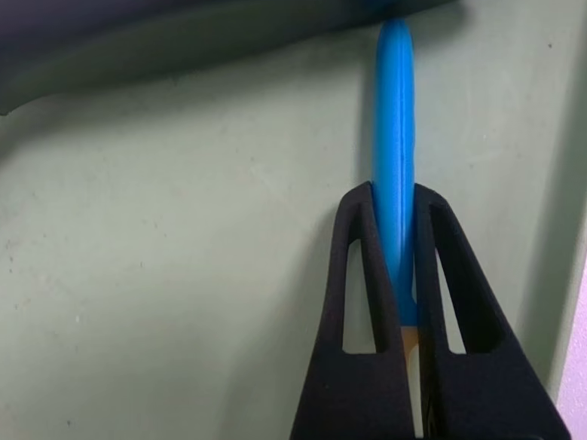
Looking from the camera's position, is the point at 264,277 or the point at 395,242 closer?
the point at 395,242

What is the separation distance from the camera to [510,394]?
7.1 cm

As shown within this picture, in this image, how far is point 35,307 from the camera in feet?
0.493

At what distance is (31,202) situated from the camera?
153 millimetres

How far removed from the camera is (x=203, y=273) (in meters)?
0.145

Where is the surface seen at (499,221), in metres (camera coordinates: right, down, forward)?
(0.061, 0.000, 0.137)

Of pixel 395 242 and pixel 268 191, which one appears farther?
pixel 268 191

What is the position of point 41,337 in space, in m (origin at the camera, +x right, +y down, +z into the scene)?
(-0.072, 0.034, 0.150)

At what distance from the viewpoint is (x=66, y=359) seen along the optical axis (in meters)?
0.148

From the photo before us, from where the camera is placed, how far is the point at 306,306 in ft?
0.465

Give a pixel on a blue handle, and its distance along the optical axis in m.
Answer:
(394, 121), 0.122 m

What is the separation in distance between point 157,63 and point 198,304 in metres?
0.068

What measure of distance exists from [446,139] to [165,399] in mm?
111

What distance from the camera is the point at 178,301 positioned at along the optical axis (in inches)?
5.72

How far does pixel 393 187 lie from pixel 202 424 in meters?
0.087

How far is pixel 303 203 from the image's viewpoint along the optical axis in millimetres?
144

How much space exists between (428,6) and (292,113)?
0.051 meters
